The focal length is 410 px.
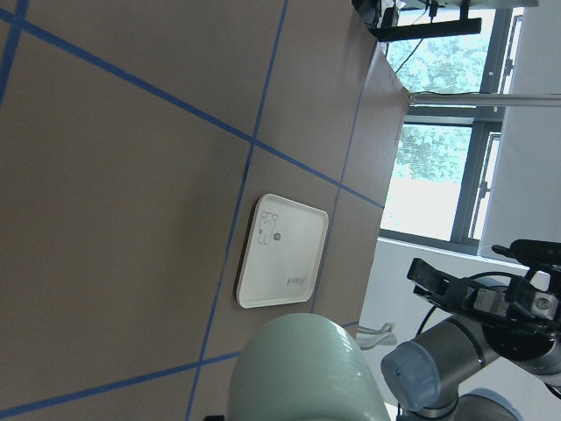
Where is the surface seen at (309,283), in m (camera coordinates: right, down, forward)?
(0.072, 0.176, 1.001)

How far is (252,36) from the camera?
66.5 centimetres

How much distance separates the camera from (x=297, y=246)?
91.0 centimetres

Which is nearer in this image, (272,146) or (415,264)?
(415,264)

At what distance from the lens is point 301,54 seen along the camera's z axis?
79.3cm

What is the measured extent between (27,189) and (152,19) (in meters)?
0.25

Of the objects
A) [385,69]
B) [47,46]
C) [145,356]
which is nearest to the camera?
[47,46]

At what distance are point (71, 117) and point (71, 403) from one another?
0.35 m

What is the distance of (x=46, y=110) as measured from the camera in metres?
0.42

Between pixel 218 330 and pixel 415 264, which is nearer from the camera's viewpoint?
pixel 415 264

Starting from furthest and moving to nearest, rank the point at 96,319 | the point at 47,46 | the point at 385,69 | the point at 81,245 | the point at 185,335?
the point at 385,69 → the point at 185,335 → the point at 96,319 → the point at 81,245 → the point at 47,46

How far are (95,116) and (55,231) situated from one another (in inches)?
5.40

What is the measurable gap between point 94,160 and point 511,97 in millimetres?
1223

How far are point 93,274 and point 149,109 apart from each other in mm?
218

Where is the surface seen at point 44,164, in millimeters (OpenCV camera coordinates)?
(-248, -50, 426)

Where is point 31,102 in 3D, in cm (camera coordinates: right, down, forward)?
(-24.9, -11.0, 40.6)

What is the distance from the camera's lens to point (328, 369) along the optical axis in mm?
140

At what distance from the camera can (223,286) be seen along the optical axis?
28.11 inches

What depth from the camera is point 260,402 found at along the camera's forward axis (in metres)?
0.13

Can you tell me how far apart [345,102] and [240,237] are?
0.46 meters

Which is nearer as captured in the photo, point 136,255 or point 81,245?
point 81,245

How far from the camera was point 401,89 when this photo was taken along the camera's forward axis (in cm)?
129.7

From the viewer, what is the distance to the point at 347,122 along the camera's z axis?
1.01m
